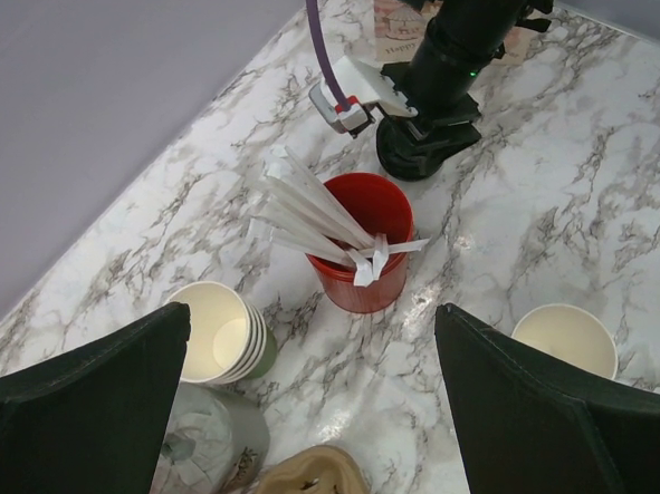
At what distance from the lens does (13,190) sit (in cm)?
50.9

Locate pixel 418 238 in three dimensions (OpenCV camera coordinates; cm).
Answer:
(11.2, -1.1, 55.5)

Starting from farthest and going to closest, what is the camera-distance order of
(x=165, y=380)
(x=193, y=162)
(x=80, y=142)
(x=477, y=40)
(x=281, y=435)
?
(x=193, y=162) > (x=80, y=142) > (x=281, y=435) > (x=477, y=40) > (x=165, y=380)

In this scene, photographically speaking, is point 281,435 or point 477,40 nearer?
point 477,40

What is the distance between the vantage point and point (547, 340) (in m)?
0.43

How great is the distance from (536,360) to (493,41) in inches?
12.61

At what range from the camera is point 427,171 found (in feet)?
1.76

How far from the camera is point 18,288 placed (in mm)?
588

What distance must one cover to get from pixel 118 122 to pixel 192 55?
13.9 centimetres

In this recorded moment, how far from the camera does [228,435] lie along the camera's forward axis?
0.39 meters

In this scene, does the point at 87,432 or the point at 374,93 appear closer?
the point at 87,432

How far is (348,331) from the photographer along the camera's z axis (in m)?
0.52

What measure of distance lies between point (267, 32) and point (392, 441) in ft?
2.05

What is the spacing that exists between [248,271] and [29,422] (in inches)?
19.68

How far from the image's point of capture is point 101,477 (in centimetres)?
9.1

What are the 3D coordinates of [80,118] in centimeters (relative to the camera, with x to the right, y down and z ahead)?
(-30.3, -15.6, 53.0)

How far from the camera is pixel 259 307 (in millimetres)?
547

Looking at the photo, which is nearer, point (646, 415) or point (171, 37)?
point (646, 415)

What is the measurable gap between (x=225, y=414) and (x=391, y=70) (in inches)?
13.53

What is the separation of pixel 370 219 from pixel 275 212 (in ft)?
0.49

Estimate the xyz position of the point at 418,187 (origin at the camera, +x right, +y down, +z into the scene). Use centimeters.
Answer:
(11.6, -7.8, 57.9)

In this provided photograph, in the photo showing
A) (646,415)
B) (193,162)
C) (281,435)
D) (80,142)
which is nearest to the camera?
(646,415)

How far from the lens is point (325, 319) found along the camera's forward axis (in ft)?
1.74
